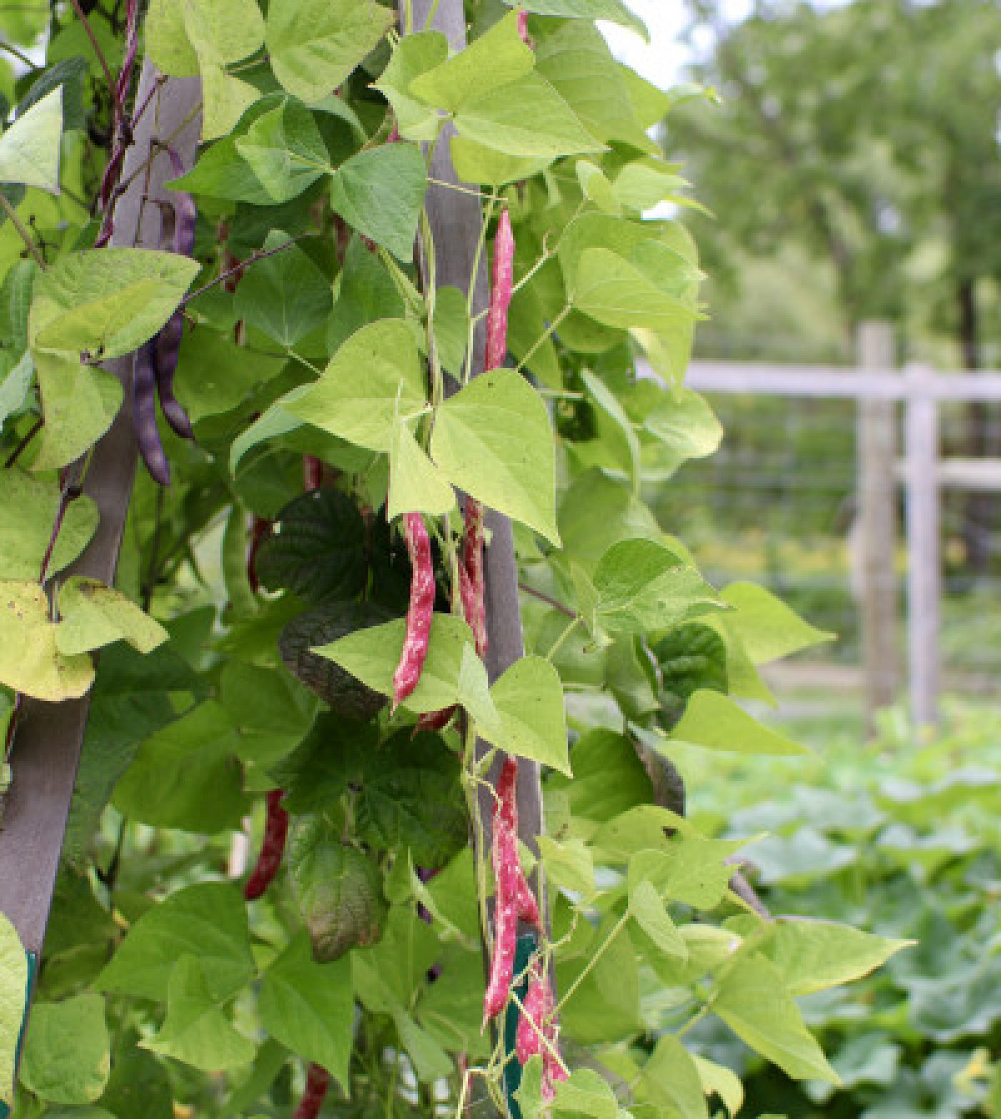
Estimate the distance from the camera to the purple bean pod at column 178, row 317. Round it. 103 centimetres from the camera.
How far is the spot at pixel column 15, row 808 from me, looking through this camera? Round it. Its depth is about 96 centimetres.
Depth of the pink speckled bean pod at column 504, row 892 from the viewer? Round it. The depth is 94 centimetres.
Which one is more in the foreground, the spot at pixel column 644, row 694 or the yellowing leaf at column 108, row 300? That would be the yellowing leaf at column 108, row 300.
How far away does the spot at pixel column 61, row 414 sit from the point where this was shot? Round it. About 93 centimetres.
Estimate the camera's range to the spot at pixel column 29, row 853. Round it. The camera is 96 centimetres from the spot at pixel column 29, row 853.
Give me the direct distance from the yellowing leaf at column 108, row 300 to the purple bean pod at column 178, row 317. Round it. 12 centimetres or so.
